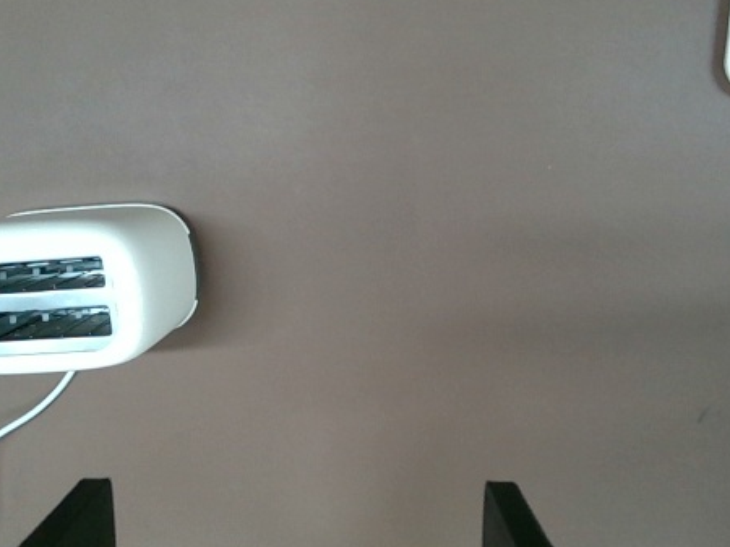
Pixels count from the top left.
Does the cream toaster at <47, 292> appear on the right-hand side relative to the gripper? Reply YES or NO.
NO
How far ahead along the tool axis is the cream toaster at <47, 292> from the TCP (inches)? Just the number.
14.9
